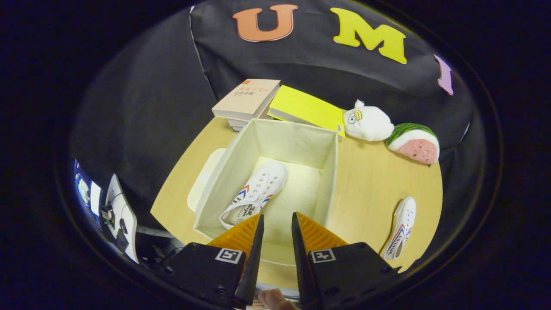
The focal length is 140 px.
- 0.5 meters — is the spot at column 251, row 171 closer than that to the camera?
- Yes.
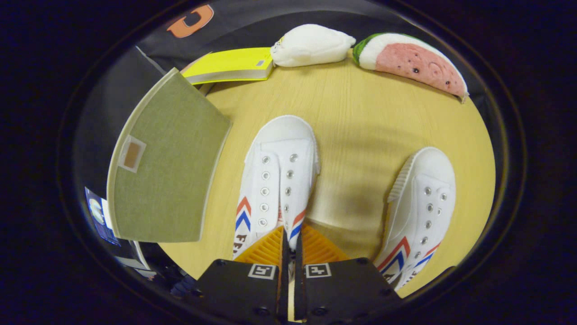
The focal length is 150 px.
- 0.038 meters — is the spot at column 268, row 262 closer than that to the camera?
- No.
